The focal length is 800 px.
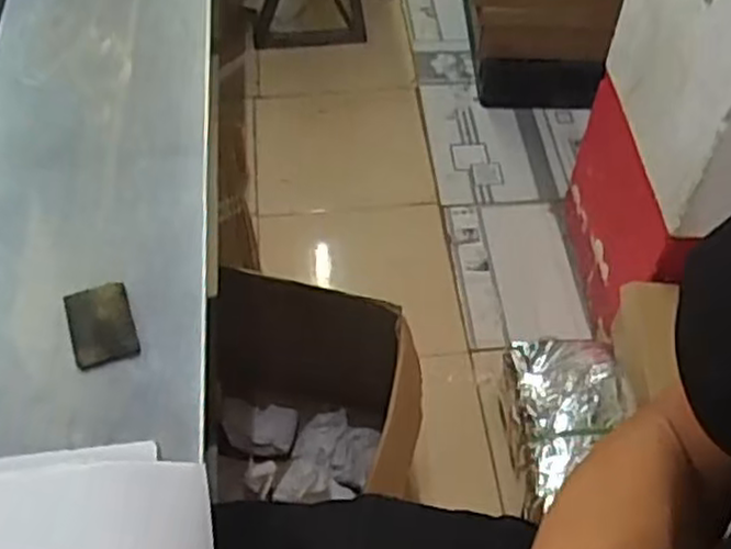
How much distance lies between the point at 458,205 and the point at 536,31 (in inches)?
16.97

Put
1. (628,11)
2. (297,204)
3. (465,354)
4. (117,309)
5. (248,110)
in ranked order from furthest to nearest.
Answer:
(248,110), (297,204), (465,354), (628,11), (117,309)

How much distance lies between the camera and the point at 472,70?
2140 millimetres

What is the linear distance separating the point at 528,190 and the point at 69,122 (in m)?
1.267

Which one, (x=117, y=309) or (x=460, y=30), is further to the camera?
(x=460, y=30)

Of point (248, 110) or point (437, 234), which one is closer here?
point (437, 234)

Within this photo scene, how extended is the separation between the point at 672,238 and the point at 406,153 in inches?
34.47

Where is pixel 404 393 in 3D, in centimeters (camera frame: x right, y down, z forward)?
(5.9, 17.9, 119.5)

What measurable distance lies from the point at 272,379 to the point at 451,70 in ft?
3.648

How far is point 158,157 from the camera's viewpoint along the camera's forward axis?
2.650 ft

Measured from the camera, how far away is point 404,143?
2.003 metres

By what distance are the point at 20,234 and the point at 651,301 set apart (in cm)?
93.6

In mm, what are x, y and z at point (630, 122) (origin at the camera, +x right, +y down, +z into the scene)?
(447, -256, 1341)

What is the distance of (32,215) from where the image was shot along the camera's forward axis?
2.381 ft

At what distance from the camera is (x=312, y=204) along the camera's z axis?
1862mm

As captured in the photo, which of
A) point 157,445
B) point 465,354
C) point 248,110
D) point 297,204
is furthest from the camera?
point 248,110

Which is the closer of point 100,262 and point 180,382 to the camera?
point 180,382

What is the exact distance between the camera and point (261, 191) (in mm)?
1873

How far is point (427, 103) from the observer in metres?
2.102

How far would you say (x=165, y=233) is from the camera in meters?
0.754

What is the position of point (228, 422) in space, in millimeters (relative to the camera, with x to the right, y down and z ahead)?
(-239, 259, 1403)

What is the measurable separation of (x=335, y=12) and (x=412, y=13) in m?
0.279

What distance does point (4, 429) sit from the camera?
1.969 feet
